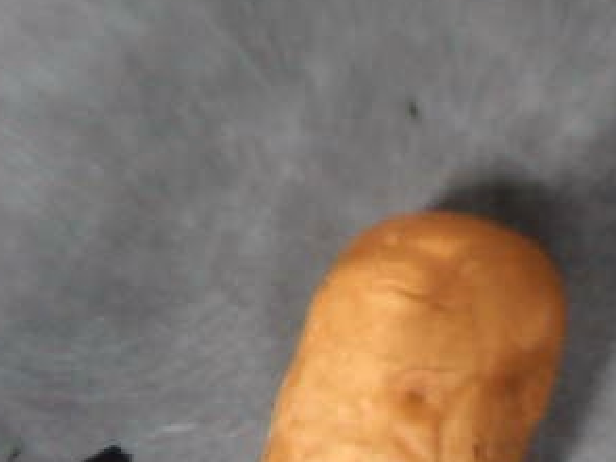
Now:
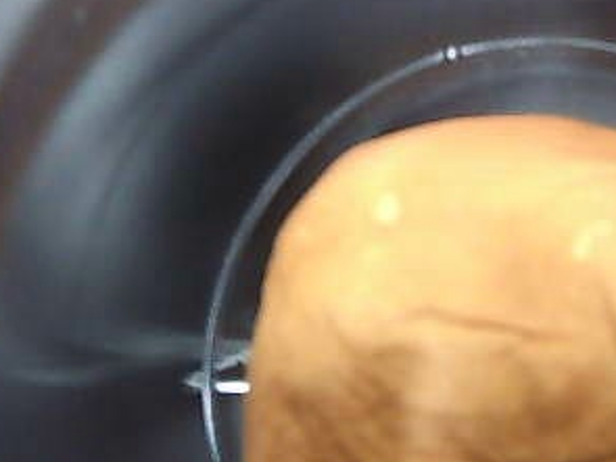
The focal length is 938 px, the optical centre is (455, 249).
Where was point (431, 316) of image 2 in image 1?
moved
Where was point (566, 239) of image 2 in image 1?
moved
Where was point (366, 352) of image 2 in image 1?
moved
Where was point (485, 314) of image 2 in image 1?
moved
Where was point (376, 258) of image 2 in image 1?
moved
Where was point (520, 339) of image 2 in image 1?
moved
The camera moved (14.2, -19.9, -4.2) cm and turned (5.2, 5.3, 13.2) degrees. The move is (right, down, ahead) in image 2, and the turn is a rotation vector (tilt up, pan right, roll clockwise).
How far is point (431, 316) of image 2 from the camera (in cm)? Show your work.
In image 1: it moved, so can't triangulate
Estimated depth ≈ 7.2 cm
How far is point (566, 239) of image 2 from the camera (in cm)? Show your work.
In image 1: it moved, so can't triangulate
Estimated depth ≈ 7.4 cm
